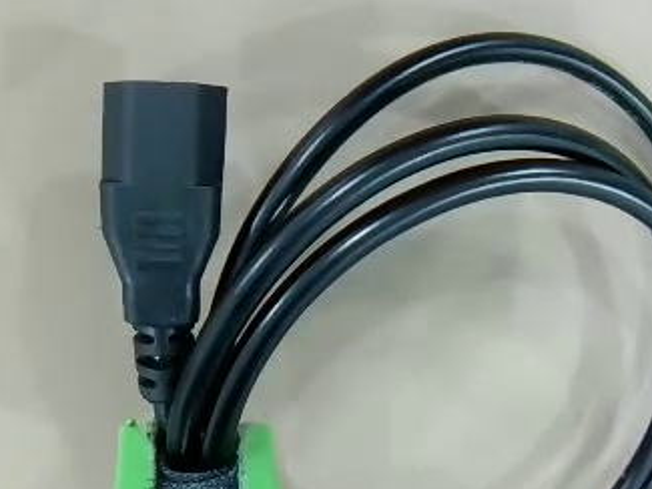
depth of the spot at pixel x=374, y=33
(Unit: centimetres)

16.4cm.

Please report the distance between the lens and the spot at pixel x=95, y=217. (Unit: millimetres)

162mm.

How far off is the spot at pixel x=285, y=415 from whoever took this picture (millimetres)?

179mm.

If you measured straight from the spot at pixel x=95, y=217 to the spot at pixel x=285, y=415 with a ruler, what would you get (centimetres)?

6.8cm.

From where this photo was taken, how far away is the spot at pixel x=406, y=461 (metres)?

0.187m.

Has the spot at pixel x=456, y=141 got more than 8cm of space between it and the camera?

Yes.

